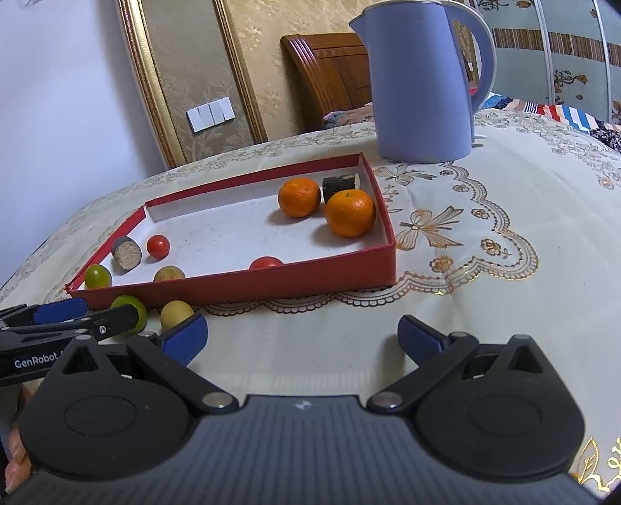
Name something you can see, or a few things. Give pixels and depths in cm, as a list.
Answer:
- embroidered tablecloth (505, 218): 21.0 cm
- blue kettle (423, 86): 30.1 cm

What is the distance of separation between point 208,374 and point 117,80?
3.564ft

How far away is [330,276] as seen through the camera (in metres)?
0.183

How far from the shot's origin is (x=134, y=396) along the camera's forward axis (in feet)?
0.167

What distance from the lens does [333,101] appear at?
1138 millimetres

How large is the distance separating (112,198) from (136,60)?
0.493 meters

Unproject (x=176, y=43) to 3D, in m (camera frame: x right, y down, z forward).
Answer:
(-0.447, -0.721, 0.771)

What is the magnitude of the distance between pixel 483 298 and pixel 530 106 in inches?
87.28

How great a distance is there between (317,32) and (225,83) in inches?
22.96

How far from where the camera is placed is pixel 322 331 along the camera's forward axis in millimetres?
171

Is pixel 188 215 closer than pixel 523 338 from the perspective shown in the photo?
No

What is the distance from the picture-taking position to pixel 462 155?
1.116ft

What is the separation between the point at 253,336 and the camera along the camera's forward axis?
0.590 feet

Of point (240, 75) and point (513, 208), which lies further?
point (240, 75)

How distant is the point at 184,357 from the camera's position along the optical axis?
4.12 inches

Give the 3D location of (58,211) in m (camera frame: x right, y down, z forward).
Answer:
(-0.880, -0.126, 0.761)

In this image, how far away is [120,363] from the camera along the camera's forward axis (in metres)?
0.075

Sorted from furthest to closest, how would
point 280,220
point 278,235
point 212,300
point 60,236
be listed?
point 60,236 > point 280,220 > point 278,235 > point 212,300
